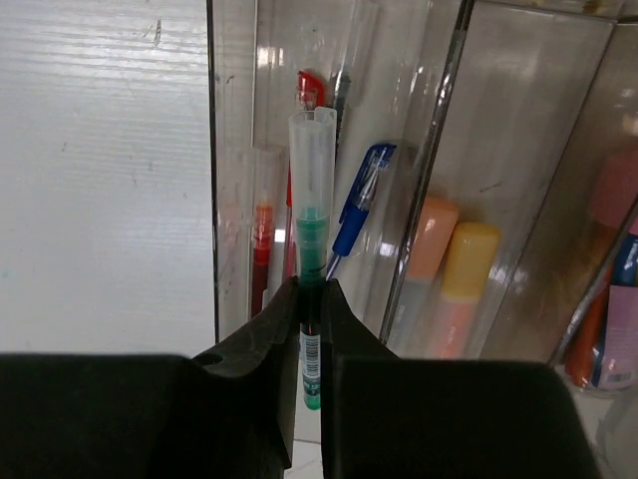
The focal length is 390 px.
Looking at the surface at (500,54) and the surface at (359,299), the one further back is the surface at (359,299).
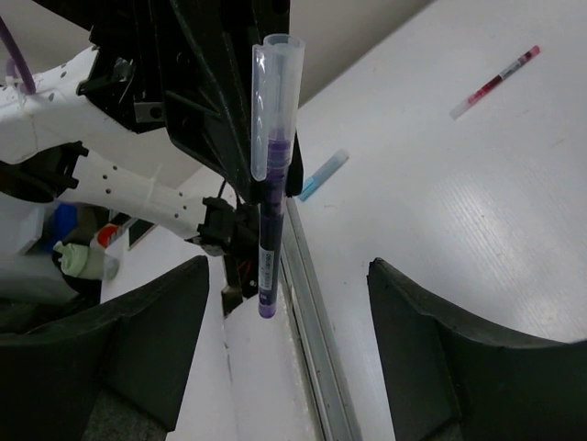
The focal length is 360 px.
Looking at the surface at (273,160) and the surface at (528,21), the one further back is the surface at (528,21).
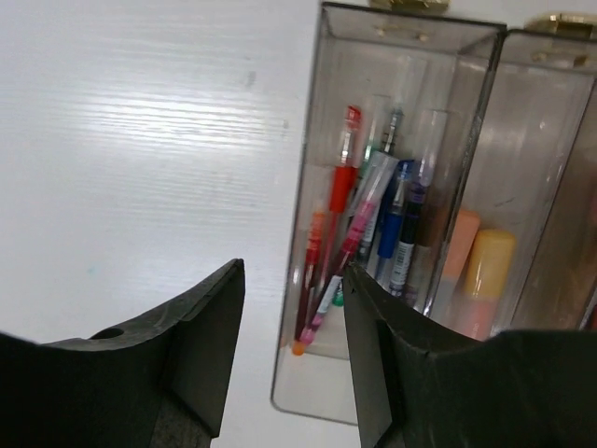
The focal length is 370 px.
Looking at the surface at (170,247) and the surface at (177,28), the one further back is the surface at (170,247).
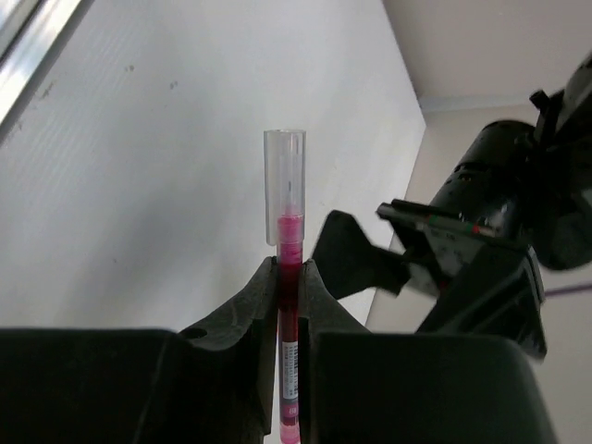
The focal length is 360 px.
Looking at the surface at (281,238) and the surface at (496,94), the one further back is the surface at (496,94).
